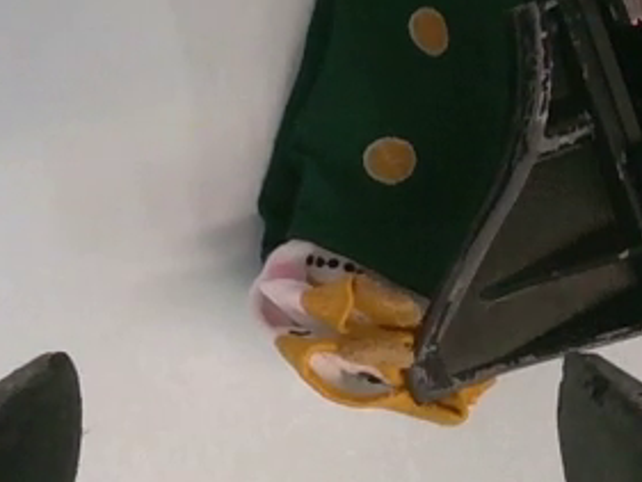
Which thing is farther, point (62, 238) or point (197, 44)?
point (197, 44)

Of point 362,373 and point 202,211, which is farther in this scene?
point 202,211

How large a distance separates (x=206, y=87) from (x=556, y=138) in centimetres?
11.3

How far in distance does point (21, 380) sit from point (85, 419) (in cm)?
17.8

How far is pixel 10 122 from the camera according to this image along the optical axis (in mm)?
293

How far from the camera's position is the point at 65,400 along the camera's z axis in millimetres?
139

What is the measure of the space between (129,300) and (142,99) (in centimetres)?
6.3

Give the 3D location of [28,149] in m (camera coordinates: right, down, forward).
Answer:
(-0.088, -0.027, 0.295)

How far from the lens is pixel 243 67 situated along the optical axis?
0.325 m

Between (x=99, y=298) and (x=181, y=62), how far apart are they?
79 mm

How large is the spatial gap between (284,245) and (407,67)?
0.260ft

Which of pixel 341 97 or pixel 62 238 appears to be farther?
pixel 341 97

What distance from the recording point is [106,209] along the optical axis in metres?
0.304

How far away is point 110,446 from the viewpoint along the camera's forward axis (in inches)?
11.95

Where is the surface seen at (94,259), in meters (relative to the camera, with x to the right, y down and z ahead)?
(-0.070, 0.006, 0.303)

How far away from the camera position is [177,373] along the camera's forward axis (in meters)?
0.313

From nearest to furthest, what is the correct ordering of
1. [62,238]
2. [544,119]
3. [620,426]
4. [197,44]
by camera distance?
[620,426] → [544,119] → [62,238] → [197,44]

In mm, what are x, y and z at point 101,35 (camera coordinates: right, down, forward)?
(-68, -64, 305)

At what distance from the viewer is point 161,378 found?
311 mm

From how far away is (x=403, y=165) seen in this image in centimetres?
32.8

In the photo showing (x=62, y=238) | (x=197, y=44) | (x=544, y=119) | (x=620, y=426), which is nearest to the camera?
(x=620, y=426)

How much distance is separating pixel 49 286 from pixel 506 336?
139 millimetres

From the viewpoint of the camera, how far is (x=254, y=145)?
12.84 inches
